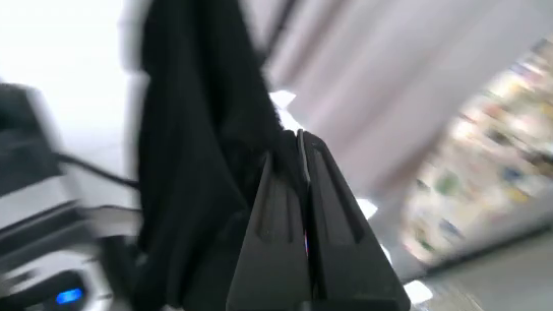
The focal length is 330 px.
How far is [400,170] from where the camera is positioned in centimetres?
118.2

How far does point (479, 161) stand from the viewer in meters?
0.557

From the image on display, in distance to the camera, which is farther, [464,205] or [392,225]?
[392,225]

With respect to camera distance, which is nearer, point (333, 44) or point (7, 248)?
point (7, 248)

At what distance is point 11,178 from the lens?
0.583 metres

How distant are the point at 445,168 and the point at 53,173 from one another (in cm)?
75.1

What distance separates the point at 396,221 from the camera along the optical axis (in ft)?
4.101

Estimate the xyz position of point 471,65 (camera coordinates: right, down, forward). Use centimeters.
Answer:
(53.4, -24.7, 90.4)

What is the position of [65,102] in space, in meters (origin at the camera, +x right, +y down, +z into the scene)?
(-0.750, -0.190, 1.139)

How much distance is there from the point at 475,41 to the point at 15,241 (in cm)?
111.8

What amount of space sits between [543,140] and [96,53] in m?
1.434

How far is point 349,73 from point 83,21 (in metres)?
1.123

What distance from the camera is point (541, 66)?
557 mm

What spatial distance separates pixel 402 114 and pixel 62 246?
3.286 feet

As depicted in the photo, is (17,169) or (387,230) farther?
(387,230)

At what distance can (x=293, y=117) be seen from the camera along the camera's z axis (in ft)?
4.993

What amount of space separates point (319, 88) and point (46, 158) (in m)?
1.013

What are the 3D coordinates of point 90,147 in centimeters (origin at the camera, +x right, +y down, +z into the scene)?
(-62.6, -2.6, 108.9)

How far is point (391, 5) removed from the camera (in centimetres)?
102.0

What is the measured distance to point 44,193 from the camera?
0.584 meters

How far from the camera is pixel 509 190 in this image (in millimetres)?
468
